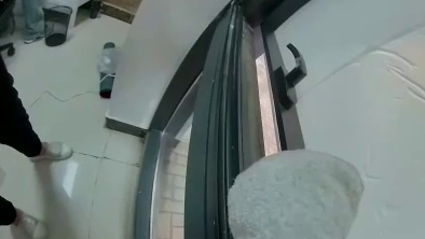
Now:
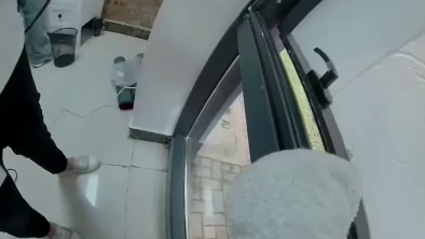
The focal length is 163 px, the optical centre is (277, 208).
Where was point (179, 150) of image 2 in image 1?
[153, 144]
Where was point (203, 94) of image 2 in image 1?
[181, 88]
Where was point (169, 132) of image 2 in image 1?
[145, 126]
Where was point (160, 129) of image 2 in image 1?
[136, 121]
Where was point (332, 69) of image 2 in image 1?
[301, 66]
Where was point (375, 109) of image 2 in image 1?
[345, 112]
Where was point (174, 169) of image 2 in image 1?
[145, 164]
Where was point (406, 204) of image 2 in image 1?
[369, 232]
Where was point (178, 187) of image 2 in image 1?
[147, 184]
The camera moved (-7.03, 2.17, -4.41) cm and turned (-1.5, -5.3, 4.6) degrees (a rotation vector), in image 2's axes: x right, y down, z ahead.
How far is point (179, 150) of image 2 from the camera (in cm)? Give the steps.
Match in image 1: (153, 144)
Lens distortion: too large to triangulate
Estimated depth ≈ 87.1 cm
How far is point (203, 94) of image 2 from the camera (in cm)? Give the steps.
Match in image 1: (181, 88)
Lens distortion: too large to triangulate
Estimated depth ≈ 67.0 cm
